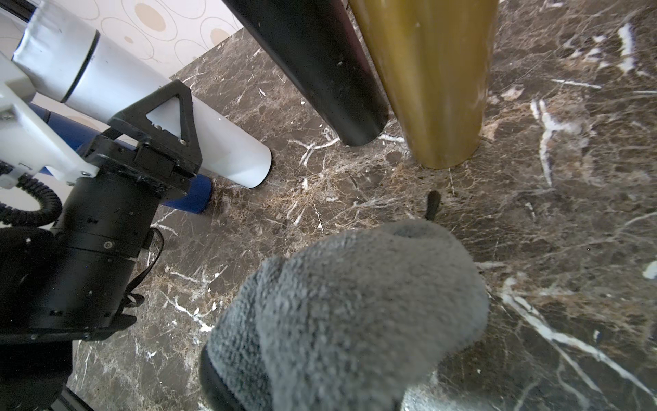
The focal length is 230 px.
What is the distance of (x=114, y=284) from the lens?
0.174 m

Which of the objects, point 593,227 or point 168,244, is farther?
point 168,244

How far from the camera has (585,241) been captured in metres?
0.156

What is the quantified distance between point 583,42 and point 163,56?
0.819m

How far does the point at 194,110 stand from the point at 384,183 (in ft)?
0.698

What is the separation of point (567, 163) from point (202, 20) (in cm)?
68.9

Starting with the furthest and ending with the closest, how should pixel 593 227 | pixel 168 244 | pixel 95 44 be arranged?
pixel 168 244 > pixel 95 44 > pixel 593 227

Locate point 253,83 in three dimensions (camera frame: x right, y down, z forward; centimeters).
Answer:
(-13.4, -20.3, 41.4)

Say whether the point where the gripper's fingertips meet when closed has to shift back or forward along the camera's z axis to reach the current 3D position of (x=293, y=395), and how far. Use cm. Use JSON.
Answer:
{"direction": "back", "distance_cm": 3.6}

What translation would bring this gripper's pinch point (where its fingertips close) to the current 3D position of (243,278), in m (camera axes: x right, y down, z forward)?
(-0.111, 0.042, 0.210)

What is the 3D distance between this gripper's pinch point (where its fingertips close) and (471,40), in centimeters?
14.1

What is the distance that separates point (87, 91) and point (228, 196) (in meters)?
0.204

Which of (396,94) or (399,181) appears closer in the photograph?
(396,94)

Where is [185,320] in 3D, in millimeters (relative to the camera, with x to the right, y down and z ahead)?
(-212, 162, 343)

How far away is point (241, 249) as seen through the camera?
1.052 feet

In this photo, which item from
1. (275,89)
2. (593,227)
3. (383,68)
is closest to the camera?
(383,68)

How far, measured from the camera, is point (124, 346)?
1.336 feet

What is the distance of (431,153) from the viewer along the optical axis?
0.636ft

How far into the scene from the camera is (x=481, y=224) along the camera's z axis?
189 mm

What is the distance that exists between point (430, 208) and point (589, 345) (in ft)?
0.409

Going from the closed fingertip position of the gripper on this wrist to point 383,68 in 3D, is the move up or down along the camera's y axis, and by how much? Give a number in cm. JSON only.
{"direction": "up", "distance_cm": 12.3}

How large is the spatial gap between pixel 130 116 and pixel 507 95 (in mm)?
311

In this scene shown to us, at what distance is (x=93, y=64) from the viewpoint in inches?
6.86

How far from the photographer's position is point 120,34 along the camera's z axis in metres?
0.568

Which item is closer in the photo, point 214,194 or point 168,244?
point 214,194

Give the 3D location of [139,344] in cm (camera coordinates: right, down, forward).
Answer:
(-31.6, 22.1, 38.5)

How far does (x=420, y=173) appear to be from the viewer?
22.4 cm
